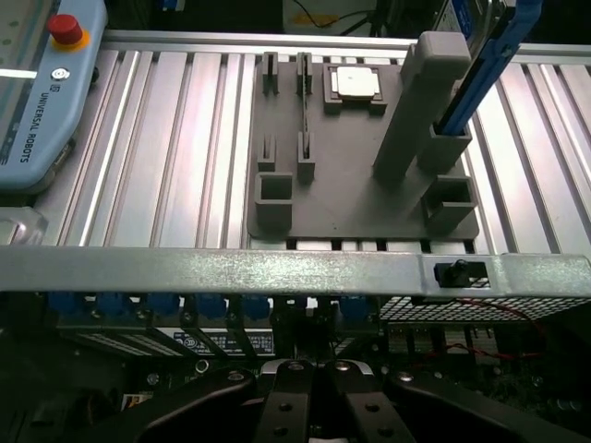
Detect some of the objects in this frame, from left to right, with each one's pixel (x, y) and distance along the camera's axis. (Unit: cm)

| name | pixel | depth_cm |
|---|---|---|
| blue tool | [47, 75] | 36.3 |
| blue tool | [71, 304] | 15.2 |
| blue tool | [114, 305] | 15.3 |
| blue tool | [162, 304] | 15.4 |
| blue tool | [211, 306] | 15.3 |
| blue tool | [255, 307] | 15.5 |
| blue tool | [352, 308] | 15.6 |
| white square chip | [353, 82] | 38.2 |
| blue tool | [517, 19] | 23.0 |

